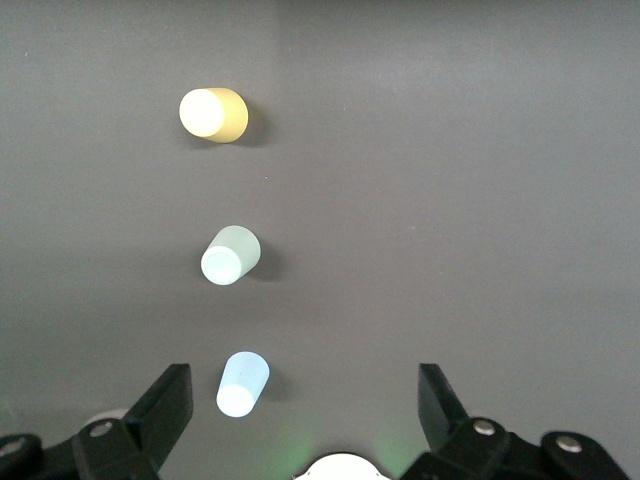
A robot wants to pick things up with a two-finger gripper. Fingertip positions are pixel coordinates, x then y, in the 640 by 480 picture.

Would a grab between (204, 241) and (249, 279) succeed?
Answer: Yes

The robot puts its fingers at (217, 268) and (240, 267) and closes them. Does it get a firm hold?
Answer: No

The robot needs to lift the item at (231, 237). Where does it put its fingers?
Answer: [[206, 238], [253, 275]]

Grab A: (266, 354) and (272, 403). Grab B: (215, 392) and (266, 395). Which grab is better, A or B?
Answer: B

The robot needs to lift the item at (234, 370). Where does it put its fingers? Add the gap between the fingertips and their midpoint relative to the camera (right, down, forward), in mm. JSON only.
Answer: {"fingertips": [[216, 379], [265, 396]], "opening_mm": 81, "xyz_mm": [-129, 230, 608]}

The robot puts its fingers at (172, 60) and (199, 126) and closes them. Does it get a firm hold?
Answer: No

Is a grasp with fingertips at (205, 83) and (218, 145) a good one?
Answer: Yes

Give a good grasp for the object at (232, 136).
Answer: [[212, 147], [215, 81]]

